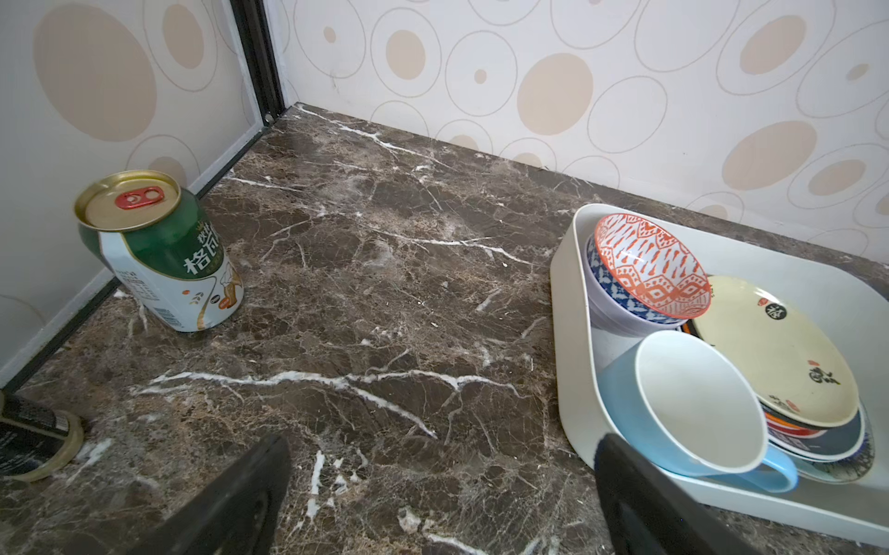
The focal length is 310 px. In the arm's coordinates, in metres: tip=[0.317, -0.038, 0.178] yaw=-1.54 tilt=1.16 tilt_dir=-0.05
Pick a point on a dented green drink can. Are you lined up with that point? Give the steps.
Dented green drink can: at (163, 250)
Where the gripper would land, going straight down: (396, 511)
Offset right in the picture ≈ -0.167 m
Offset up in the picture ≈ 0.121 m
Picture right, in the arm's axes = (cos(yaw), sin(yaw)) = (cos(-1.54), sin(-1.54)) = (0.031, -1.000)
Picture up, in the arm's axes = (-sin(yaw), cos(yaw)) = (1.000, 0.031)
Move = offset right × picture right + offset up × picture up = -0.167 × (0.031, -1.000) + 0.121 × (1.000, 0.031) = (0.116, 0.171) m
New position = tip + move = (0.317, -0.038) + (0.116, 0.171) = (0.433, 0.133) m
Distance to move = √(0.116² + 0.171²) = 0.207 m
Lined up (within 0.02 m)? 0.207 ≥ 0.02, so no
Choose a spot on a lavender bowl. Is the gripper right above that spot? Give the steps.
Lavender bowl: at (608, 308)
Where the gripper would land, going straight down: (396, 511)
Offset right in the picture ≈ 0.180 m
Offset up in the picture ≈ 0.142 m
Picture right, in the arm's axes = (cos(yaw), sin(yaw)) = (cos(-1.54), sin(-1.54)) = (0.031, -1.000)
Picture up, in the arm's axes = (-sin(yaw), cos(yaw)) = (1.000, 0.031)
Move = offset right × picture right + offset up × picture up = 0.180 × (0.031, -1.000) + 0.142 × (1.000, 0.031) = (0.148, -0.176) m
New position = tip + move = (0.317, -0.038) + (0.148, -0.176) = (0.465, -0.214) m
Distance to move = √(0.148² + (-0.176)²) = 0.230 m
Lined up (within 0.02 m)? 0.230 ≥ 0.02, so no
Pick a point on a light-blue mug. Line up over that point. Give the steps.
Light-blue mug: at (683, 408)
Where the gripper would land, going straight down: (396, 511)
Offset right in the picture ≈ 0.221 m
Offset up in the picture ≈ 0.059 m
Picture right, in the arm's axes = (cos(yaw), sin(yaw)) = (cos(-1.54), sin(-1.54)) = (0.031, -1.000)
Picture up, in the arm's axes = (-sin(yaw), cos(yaw)) = (1.000, 0.031)
Move = offset right × picture right + offset up × picture up = 0.221 × (0.031, -1.000) + 0.059 × (1.000, 0.031) = (0.066, -0.219) m
New position = tip + move = (0.317, -0.038) + (0.066, -0.219) = (0.383, -0.257) m
Distance to move = √(0.066² + (-0.219)²) = 0.229 m
Lined up before the move (within 0.02 m)? 0.229 ≥ 0.02, so no
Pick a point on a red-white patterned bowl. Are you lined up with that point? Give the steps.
Red-white patterned bowl: at (649, 268)
Where the gripper would land, going straight down: (396, 511)
Offset right in the picture ≈ 0.256 m
Offset up in the picture ≈ 0.200 m
Picture right, in the arm's axes = (cos(yaw), sin(yaw)) = (cos(-1.54), sin(-1.54)) = (0.031, -1.000)
Picture up, in the arm's axes = (-sin(yaw), cos(yaw)) = (1.000, 0.031)
Move = offset right × picture right + offset up × picture up = 0.256 × (0.031, -1.000) + 0.200 × (1.000, 0.031) = (0.208, -0.250) m
New position = tip + move = (0.317, -0.038) + (0.208, -0.250) = (0.525, -0.288) m
Distance to move = √(0.208² + (-0.250)²) = 0.325 m
Lined up (within 0.02 m)? 0.325 ≥ 0.02, so no
